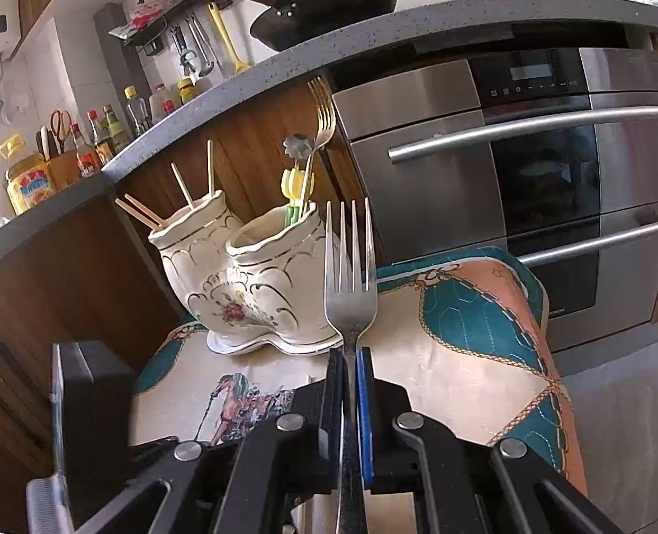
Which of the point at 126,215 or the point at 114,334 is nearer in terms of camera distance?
the point at 114,334

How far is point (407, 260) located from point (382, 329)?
28.2cm

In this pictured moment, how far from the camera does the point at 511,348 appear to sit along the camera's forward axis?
0.200 meters

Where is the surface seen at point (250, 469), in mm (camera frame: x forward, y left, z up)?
(60, 18, -44)

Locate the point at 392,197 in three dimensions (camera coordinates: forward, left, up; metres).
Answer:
(0.485, -0.096, 0.107)

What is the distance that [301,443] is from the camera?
0.075 m

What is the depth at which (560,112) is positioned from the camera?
0.356m

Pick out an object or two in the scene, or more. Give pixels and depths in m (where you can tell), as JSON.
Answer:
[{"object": "yellow jar", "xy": [27, 181]}, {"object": "black wok", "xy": [328, 2], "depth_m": 0.488}, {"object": "steel fork", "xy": [350, 277], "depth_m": 0.149}, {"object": "grey counter", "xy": [403, 34], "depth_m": 0.334}, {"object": "steel oven", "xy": [534, 187], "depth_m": 0.427}]

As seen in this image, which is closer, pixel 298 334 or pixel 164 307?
pixel 298 334

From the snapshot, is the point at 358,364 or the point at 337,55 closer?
the point at 358,364

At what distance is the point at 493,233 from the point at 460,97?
0.225m

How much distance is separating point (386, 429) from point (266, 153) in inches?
18.66

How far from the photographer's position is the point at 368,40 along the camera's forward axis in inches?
13.65

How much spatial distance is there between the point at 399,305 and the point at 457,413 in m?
0.131

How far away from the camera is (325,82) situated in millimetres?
425

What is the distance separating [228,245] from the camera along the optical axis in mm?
256

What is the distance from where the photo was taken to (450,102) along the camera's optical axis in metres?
0.393

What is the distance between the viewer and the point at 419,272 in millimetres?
328
